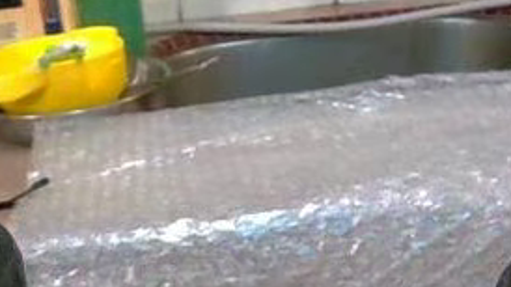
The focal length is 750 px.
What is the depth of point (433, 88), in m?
0.524
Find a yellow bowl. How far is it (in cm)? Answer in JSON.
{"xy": [66, 71], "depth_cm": 53.6}
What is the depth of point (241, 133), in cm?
48.3
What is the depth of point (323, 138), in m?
0.464
